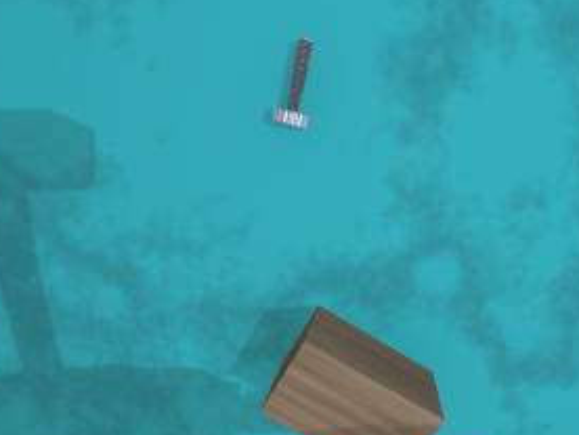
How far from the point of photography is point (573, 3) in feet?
0.58

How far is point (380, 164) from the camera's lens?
198 millimetres

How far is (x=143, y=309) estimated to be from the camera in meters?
0.23

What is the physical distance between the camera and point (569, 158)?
0.18 m

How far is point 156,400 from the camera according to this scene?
9.21 inches

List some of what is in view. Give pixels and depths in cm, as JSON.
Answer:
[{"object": "bolt", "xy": [296, 87], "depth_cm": 19.1}, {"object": "block", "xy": [355, 396], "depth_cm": 17.0}]

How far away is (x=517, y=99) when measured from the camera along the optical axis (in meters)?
0.18

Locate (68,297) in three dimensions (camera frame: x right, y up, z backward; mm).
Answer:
(-99, -39, -233)

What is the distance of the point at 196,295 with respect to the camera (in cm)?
22.2

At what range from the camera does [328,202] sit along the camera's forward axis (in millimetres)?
204

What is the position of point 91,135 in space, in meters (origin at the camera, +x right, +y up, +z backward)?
(-0.079, 0.031, -0.219)
